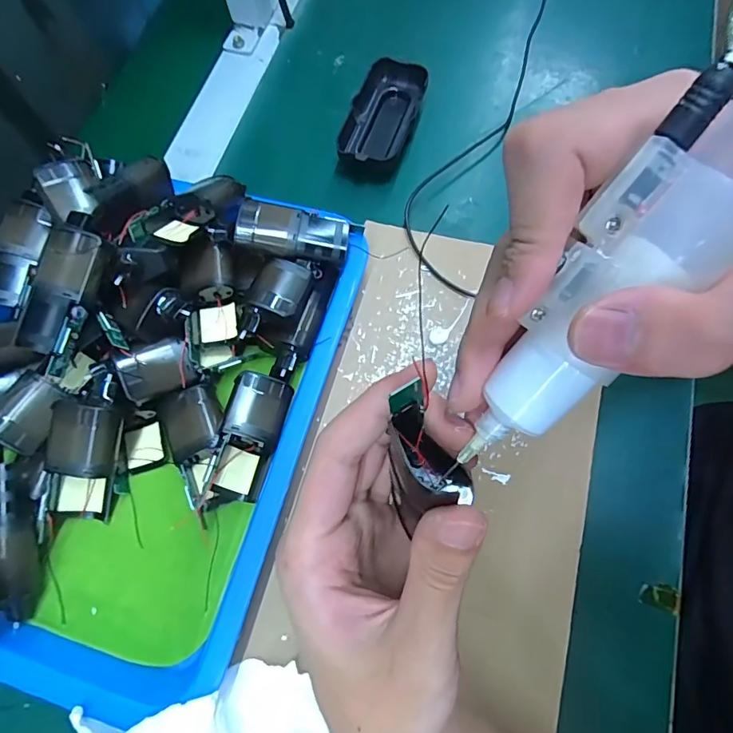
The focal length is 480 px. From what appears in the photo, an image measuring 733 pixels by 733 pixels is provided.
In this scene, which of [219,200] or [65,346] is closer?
[65,346]

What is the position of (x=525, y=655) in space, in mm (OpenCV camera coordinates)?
(89, 162, 269)

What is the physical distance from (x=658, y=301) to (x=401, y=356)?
0.768 ft

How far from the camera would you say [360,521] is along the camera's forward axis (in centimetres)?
18.2

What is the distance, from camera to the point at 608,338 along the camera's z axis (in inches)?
4.48

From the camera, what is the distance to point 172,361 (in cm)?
30.3

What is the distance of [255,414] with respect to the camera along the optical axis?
11.66 inches

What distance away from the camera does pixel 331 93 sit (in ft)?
1.475

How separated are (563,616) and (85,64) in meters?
1.388

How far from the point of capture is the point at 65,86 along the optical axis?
1133mm

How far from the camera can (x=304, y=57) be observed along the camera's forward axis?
46.3 centimetres

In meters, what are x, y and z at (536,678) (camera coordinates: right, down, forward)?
(0.094, 0.172, 0.265)

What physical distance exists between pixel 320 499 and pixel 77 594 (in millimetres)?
223

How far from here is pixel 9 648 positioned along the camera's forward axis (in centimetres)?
25.8

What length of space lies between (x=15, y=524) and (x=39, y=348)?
0.328 ft

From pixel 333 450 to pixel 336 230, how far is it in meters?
0.215

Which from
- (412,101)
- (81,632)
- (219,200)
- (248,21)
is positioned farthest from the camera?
(248,21)

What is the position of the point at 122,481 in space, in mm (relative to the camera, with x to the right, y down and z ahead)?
(-156, 73, 308)

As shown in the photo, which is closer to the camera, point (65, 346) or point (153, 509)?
point (65, 346)

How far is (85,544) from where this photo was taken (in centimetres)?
30.1

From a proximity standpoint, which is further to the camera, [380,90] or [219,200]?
[380,90]

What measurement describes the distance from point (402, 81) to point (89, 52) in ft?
3.428

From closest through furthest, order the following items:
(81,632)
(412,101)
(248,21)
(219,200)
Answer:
(81,632)
(219,200)
(412,101)
(248,21)
